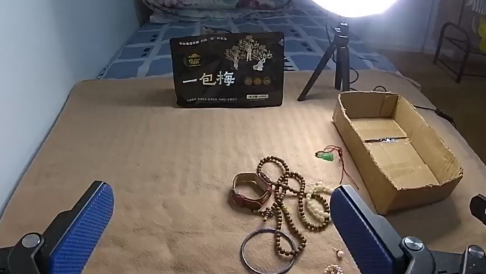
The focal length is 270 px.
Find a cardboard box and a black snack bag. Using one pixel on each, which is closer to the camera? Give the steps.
Cardboard box: at (405, 165), depth ≈ 39.6 cm
Black snack bag: at (233, 70), depth ≈ 56.3 cm
Comparison: 39.6 < 56.3
Answer: cardboard box
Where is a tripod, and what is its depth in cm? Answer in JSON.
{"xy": [338, 47], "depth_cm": 51.5}
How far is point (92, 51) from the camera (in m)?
0.756
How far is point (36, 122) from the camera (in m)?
0.481
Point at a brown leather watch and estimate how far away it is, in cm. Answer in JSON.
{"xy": [252, 179], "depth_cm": 40.7}
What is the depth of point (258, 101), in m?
0.579
